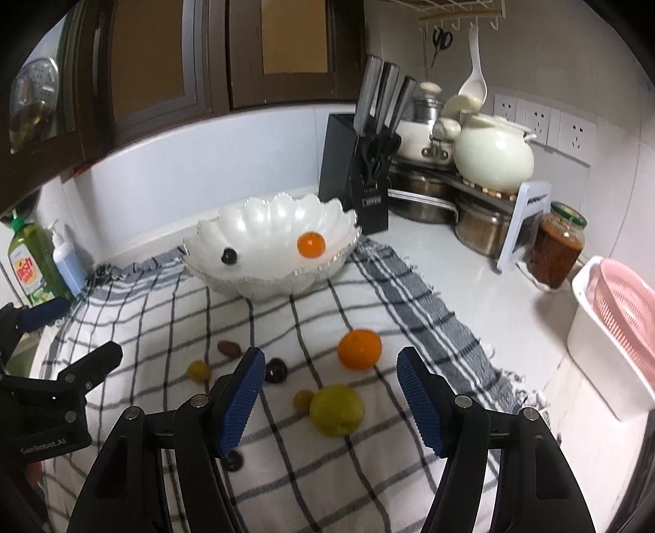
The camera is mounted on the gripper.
What's the distance to the small orange at (360, 347) from the camera position? Measure in inches. Roughly is fine.

10 in.

Is the small orange at (360, 347) small enough across to fit a 4 in opening?

Yes.

The white scalloped bowl is how far from the camera? Measure in inches. Roughly is fine.

19 in.

